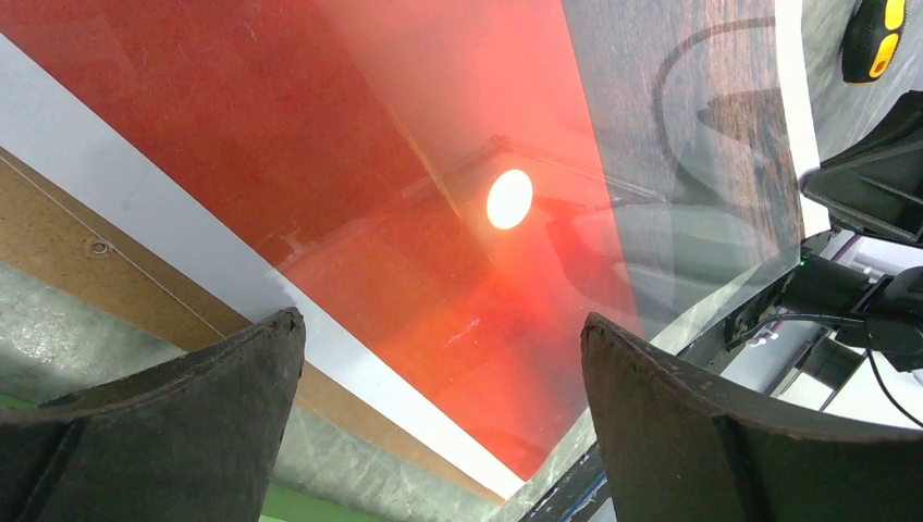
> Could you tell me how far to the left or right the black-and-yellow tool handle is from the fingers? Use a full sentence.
The left/right displacement of the black-and-yellow tool handle relative to the tool tip is 283 mm right.
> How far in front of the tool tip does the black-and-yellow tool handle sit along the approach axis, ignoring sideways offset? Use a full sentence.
Moving straight along its axis, the tool tip reaches the level of the black-and-yellow tool handle after 241 mm.
